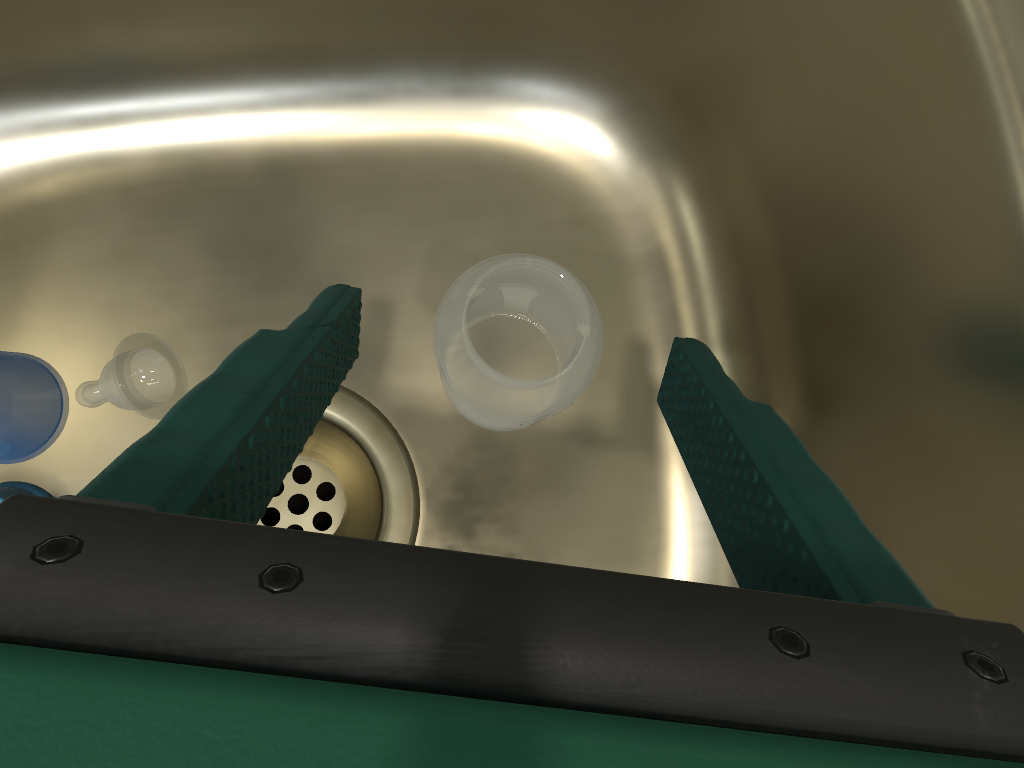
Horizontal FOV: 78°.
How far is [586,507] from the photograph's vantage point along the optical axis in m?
0.280

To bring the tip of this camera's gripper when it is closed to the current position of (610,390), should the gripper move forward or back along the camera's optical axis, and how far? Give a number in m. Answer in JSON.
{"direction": "forward", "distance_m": 0.078}

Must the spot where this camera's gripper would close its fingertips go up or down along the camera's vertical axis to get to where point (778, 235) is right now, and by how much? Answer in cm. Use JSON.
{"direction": "up", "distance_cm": 4.4}

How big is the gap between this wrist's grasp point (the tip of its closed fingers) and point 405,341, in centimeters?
8.9

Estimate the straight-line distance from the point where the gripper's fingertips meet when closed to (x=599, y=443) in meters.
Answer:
0.093

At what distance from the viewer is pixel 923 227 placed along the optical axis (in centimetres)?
17.7

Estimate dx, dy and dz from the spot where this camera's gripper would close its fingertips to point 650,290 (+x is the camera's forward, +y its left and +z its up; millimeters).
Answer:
(83, -63, 30)

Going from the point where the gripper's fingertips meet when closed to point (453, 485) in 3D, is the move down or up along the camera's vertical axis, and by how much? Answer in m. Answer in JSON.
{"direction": "down", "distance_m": 0.057}

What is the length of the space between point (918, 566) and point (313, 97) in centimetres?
29.2

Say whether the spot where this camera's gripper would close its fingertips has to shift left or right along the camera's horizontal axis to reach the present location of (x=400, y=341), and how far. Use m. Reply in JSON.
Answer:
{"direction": "left", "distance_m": 0.051}

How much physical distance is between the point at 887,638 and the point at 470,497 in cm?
21.1

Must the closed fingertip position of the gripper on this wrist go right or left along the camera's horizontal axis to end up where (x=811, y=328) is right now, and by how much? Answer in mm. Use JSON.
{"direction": "right", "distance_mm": 107}

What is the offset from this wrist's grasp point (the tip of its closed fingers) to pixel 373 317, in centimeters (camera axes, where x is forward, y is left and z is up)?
(7.4, 6.3, 1.7)

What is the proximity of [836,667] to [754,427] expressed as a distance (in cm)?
8.4

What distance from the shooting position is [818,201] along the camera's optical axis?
21.5 centimetres

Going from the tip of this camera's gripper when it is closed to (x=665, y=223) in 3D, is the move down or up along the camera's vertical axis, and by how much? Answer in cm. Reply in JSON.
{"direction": "up", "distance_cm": 6.0}

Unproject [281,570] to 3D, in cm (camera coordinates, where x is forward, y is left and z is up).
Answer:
(7.1, 2.6, -2.1)

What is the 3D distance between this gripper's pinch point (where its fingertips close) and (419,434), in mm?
89

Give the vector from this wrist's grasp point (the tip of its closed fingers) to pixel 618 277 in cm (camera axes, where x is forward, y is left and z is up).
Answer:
(8.4, -4.8, 3.7)

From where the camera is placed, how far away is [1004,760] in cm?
6.6
